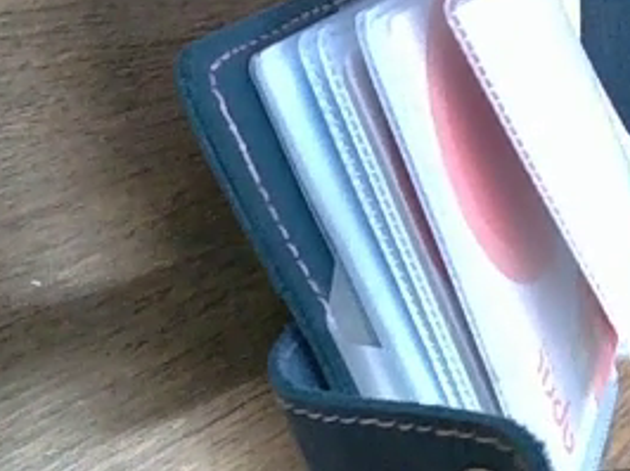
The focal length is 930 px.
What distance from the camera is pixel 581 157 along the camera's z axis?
11.7 cm

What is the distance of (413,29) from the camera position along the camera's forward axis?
0.113 m

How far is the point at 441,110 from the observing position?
11.6cm

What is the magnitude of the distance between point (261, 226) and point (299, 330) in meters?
0.017

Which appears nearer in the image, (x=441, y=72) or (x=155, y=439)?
(x=441, y=72)

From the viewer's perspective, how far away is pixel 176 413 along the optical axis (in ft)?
0.482

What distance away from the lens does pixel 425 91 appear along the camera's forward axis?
0.374ft

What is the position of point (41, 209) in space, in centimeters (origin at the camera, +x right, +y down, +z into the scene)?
(-3.7, -0.4, 13.5)

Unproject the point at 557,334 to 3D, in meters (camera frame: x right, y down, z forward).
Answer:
(0.035, 0.014, 0.131)

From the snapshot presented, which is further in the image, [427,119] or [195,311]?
[195,311]

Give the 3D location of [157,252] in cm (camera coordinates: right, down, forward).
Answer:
(-2.3, 0.2, 14.6)

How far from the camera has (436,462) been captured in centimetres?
10.4

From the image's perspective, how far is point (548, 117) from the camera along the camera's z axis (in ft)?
0.374

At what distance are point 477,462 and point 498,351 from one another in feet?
0.084

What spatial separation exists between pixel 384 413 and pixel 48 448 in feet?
0.177

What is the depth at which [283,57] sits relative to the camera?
12.1 centimetres

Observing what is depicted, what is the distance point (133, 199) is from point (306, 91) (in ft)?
0.120

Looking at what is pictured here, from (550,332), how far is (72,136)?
7.4cm

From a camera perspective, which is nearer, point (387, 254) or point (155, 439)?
point (387, 254)

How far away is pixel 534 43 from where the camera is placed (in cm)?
11.3

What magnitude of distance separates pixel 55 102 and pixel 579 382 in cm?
8.6
